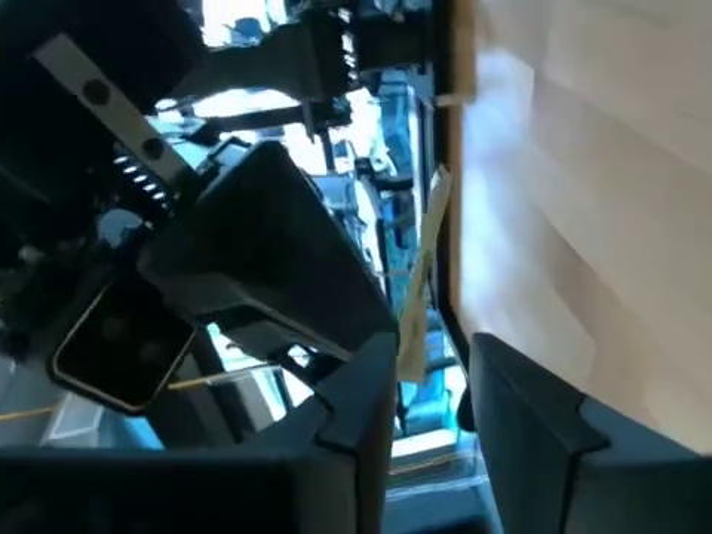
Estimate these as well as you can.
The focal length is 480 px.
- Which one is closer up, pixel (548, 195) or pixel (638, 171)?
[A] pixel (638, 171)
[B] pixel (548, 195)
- A
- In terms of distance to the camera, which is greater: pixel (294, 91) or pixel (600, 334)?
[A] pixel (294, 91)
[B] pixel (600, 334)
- A
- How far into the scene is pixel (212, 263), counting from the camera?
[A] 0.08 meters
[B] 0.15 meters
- B
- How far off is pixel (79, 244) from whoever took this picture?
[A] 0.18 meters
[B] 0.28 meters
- A
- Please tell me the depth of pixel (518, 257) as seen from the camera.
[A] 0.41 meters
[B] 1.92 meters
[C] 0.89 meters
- A
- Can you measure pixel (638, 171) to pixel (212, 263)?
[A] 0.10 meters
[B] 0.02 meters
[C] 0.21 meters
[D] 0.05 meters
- C
